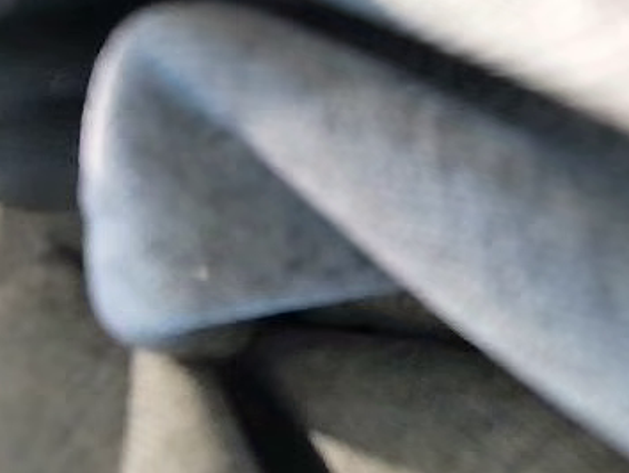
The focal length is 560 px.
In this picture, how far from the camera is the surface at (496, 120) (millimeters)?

45

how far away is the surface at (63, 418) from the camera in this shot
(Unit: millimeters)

69

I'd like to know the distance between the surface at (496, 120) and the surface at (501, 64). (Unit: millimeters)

4

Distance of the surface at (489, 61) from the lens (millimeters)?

44

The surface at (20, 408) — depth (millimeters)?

70

